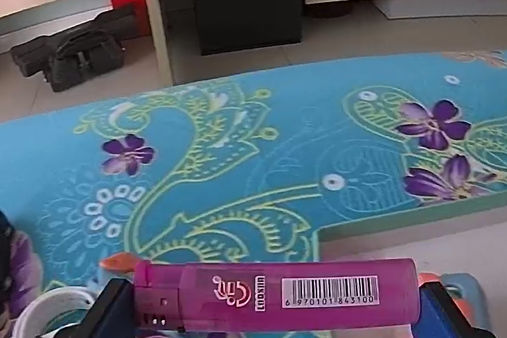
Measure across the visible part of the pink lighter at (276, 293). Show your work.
Real size ≈ 1.9 cm
Edge pixels: (276, 263), (276, 330)
Size in pixels = 330 - 263 = 67 px
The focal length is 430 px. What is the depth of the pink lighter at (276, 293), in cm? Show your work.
Distance from the camera = focal length × real size / size in pixels = 430 × 1.9 / 67 = 12.2 cm
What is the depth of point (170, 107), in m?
0.354
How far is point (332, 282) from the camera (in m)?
0.114
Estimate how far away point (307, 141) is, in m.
0.324
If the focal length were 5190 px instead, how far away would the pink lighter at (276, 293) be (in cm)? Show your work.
Distance from the camera = focal length × real size / size in pixels = 5190 × 1.9 / 67 = 147.2 cm
